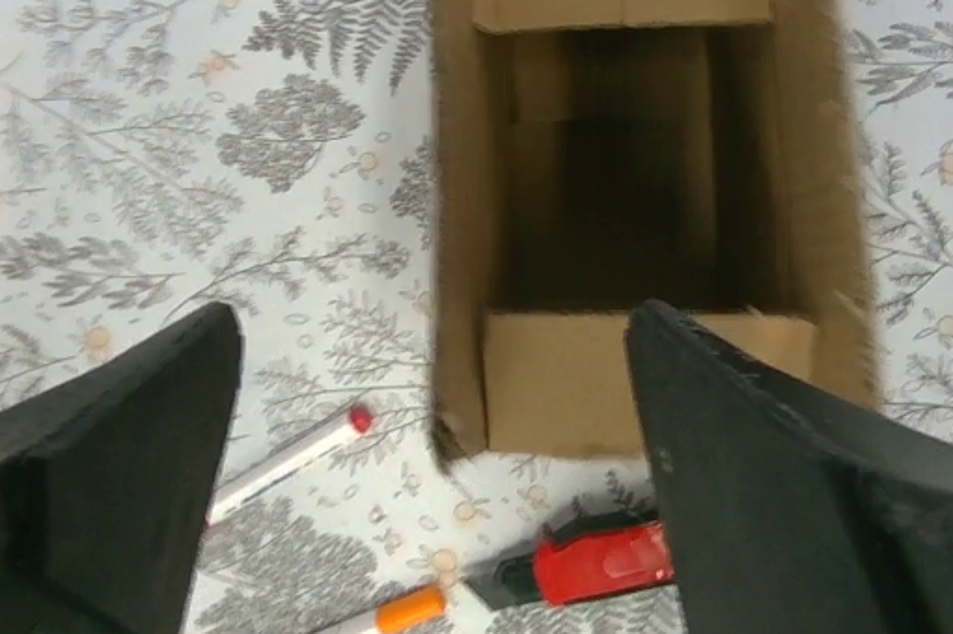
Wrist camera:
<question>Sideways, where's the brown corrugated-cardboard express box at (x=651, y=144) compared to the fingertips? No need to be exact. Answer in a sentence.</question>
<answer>Centering the tool tip on the brown corrugated-cardboard express box calls for a sideways translation of 10cm to the right.</answer>
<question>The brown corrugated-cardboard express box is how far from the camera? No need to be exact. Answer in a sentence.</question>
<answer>Judging by eye, the brown corrugated-cardboard express box is 36cm from the camera.</answer>
